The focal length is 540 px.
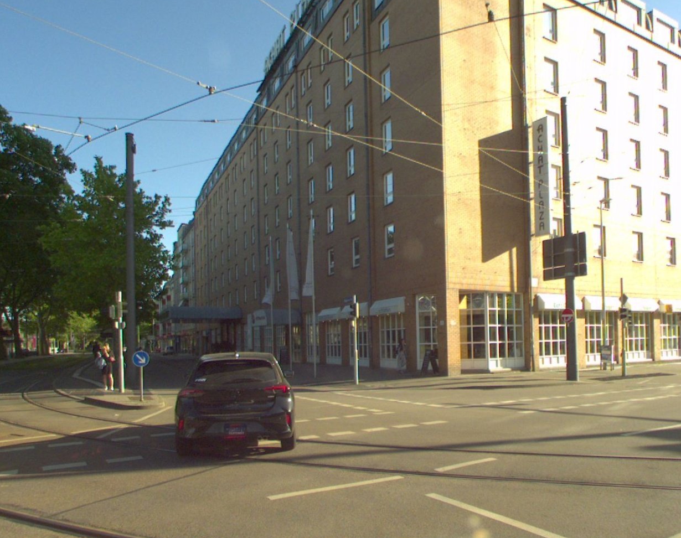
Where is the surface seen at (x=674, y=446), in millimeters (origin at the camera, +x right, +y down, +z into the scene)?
(4614, 2421, 7039)

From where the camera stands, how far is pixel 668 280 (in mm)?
33354

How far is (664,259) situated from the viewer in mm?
33210

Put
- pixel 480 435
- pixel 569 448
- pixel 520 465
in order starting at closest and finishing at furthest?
1. pixel 520 465
2. pixel 569 448
3. pixel 480 435

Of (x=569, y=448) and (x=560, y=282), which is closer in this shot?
(x=569, y=448)

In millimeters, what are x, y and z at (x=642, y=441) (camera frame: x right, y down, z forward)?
(4465, 2507, 7548)

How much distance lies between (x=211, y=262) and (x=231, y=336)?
595 inches

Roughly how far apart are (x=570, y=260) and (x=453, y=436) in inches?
657

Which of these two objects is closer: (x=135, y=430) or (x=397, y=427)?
(x=397, y=427)

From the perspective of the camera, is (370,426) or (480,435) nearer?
(480,435)

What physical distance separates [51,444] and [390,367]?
2092 centimetres

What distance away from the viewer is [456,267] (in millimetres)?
24268

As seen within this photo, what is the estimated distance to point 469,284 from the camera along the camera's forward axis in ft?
80.6

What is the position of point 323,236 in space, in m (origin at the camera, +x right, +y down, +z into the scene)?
(-1.08, -2.04, 37.07)

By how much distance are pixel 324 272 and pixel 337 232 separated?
3253 mm

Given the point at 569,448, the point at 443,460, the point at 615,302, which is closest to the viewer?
the point at 443,460

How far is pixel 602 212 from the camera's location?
90.8ft

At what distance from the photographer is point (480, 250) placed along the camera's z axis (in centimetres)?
2518

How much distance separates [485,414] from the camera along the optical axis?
1102 cm

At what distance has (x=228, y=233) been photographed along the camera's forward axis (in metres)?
65.8

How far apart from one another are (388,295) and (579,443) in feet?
69.6

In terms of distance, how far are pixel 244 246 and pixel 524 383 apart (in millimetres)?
42491

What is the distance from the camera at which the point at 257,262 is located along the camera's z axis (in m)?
52.8
